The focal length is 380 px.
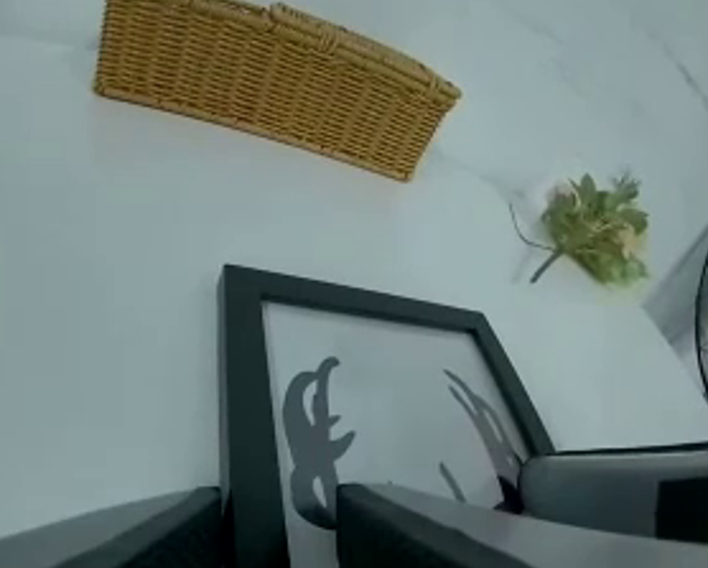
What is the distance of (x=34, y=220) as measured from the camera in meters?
0.134

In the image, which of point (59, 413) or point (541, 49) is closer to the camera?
point (59, 413)

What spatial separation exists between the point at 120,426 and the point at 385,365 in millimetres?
100

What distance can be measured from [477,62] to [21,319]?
0.502m

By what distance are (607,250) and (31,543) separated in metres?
0.535

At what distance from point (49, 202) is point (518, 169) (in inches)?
21.98

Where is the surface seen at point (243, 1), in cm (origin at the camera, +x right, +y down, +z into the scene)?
(-9.5, -27.6, 31.6)

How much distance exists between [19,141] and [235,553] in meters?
0.241

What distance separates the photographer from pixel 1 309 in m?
0.100

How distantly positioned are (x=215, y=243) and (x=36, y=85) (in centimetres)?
22.6

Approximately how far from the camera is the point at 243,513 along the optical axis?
10.1 centimetres

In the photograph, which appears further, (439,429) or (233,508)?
(439,429)

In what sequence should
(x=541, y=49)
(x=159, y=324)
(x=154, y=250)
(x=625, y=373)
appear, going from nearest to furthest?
(x=159, y=324)
(x=154, y=250)
(x=625, y=373)
(x=541, y=49)

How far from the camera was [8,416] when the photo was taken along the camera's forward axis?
80mm

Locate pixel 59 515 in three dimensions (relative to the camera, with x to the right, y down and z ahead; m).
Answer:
(-0.074, 0.061, 0.071)

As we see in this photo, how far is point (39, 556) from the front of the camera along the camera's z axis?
0.049 meters

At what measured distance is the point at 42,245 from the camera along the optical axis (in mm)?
127

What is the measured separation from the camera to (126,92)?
24.6cm

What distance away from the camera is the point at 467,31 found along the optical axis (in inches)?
15.87

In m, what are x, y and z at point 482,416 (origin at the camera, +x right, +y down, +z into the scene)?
(0.057, 0.056, 0.161)

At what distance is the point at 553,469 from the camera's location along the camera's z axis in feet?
0.507

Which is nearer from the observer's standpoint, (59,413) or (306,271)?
(59,413)

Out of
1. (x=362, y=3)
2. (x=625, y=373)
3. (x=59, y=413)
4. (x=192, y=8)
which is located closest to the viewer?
(x=59, y=413)
